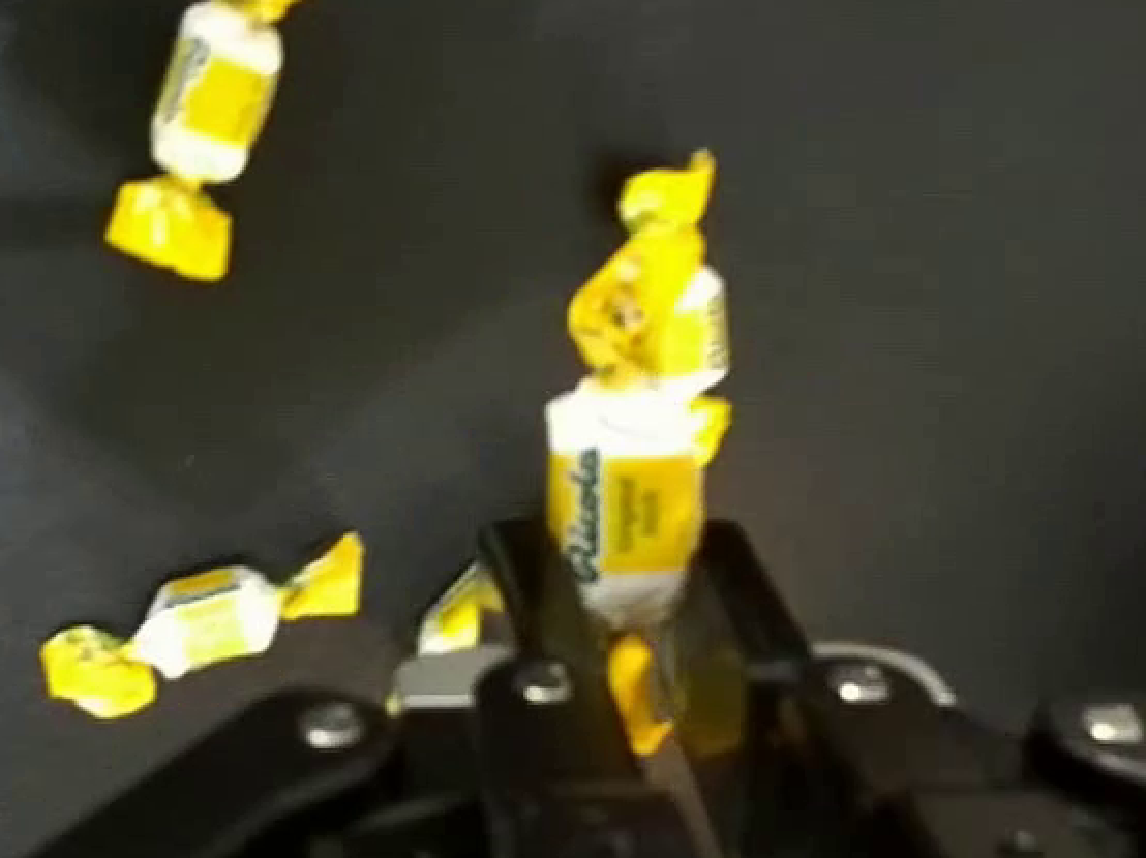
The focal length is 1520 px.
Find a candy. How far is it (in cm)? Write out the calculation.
Location: (172, 232)
Edges: (161, 93), (260, 123)
Span in the image = √((260 − 161)² + (123 − 93)²) = 103 px
Actual span ≈ 1.6 cm
Depth = focal length × actual span ÷ span in the image = 1520 × 1.6 ÷ 103 = 23.6 cm
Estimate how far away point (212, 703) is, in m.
0.30
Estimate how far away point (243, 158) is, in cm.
24.8
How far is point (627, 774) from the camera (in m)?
0.11
